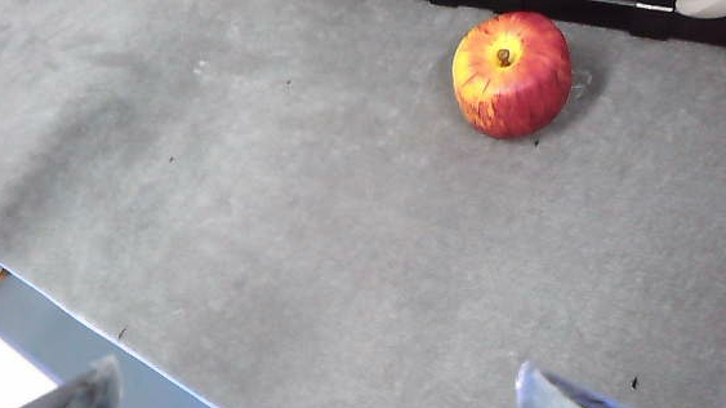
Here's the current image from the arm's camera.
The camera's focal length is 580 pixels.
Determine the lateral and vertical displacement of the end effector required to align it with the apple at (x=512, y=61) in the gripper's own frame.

4.4 in to the right, then 2.4 in up

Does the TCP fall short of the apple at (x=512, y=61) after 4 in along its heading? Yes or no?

yes

